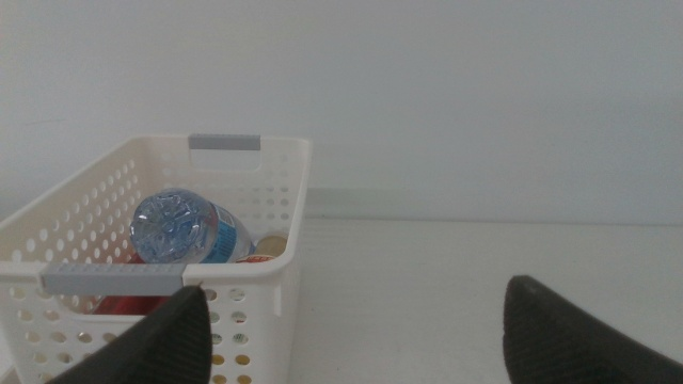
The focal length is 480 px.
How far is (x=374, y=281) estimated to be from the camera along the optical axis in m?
0.519

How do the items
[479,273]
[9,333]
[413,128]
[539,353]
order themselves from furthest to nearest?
[413,128], [479,273], [9,333], [539,353]

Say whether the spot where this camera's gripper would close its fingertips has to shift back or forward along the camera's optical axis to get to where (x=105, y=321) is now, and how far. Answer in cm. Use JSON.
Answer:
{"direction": "forward", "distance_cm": 15.4}

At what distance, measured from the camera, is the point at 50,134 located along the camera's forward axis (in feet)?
2.060

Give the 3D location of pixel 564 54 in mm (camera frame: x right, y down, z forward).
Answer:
(257, -166, 575)

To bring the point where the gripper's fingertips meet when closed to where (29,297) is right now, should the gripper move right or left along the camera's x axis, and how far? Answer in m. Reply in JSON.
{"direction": "left", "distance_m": 0.176}

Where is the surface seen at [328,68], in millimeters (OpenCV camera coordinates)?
(-22, -153, 586)

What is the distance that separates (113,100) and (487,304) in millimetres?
503

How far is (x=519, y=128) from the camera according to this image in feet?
2.013

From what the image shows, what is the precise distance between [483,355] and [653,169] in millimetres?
398

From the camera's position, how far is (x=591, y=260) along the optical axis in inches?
22.25

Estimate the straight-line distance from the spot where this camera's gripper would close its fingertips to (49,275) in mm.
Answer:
207

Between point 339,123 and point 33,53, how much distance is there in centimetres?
38.0

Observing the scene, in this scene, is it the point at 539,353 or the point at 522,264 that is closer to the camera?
the point at 539,353

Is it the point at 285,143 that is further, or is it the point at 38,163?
the point at 38,163

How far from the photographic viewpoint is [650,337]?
17.16 inches

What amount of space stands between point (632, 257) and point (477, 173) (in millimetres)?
205

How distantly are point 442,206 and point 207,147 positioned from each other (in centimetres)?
32.7

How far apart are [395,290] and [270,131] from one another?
262mm

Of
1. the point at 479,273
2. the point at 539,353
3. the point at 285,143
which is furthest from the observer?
the point at 479,273

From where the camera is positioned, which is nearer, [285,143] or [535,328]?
[535,328]

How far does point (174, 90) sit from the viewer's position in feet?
1.969

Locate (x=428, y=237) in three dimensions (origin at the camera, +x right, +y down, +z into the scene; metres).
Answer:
(0.105, 0.055, 0.620)

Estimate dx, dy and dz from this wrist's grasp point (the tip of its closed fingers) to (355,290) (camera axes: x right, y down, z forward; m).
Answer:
(0.006, 0.071, 0.382)

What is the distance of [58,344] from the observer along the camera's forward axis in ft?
0.922

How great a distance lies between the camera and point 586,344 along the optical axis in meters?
0.084

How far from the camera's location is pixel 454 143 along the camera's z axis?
623mm
